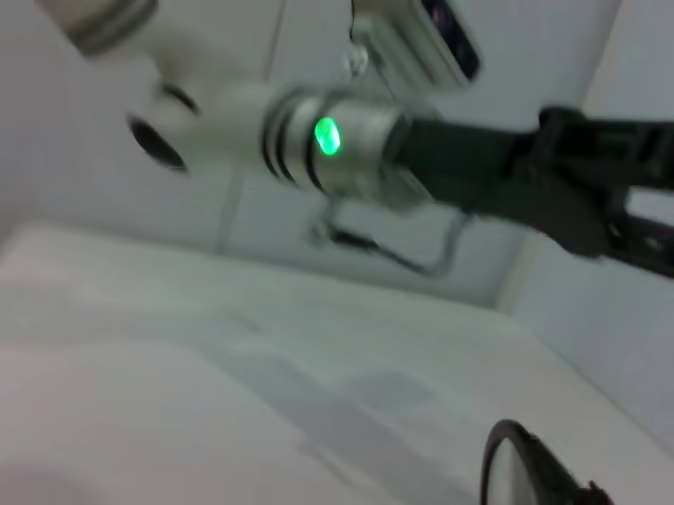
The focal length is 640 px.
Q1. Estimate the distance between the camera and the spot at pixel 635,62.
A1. Roughly 66cm from the viewpoint.

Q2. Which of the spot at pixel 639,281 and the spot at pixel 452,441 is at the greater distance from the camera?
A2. The spot at pixel 639,281 is deeper.

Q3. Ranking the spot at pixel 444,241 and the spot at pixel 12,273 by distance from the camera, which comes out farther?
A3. Looks like the spot at pixel 444,241.

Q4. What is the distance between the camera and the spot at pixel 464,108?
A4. It's 70cm away.

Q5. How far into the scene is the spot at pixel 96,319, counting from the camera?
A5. Close to 50cm.

